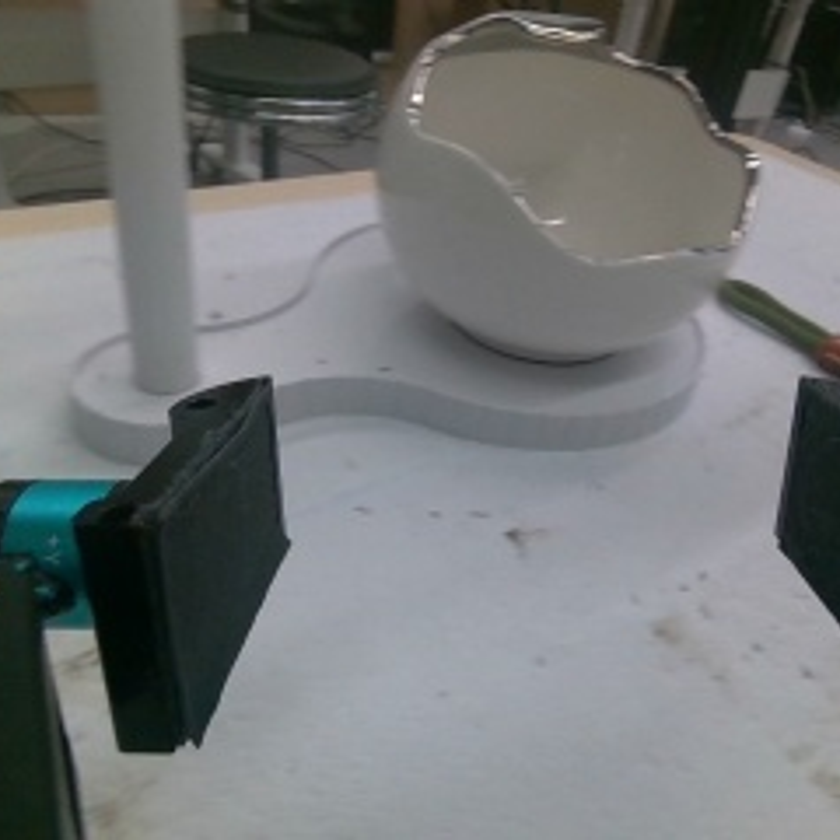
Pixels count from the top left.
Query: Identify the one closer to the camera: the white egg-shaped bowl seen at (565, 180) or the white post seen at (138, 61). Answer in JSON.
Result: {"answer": "white post"}
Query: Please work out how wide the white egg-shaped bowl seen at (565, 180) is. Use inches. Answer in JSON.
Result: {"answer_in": 4.9}
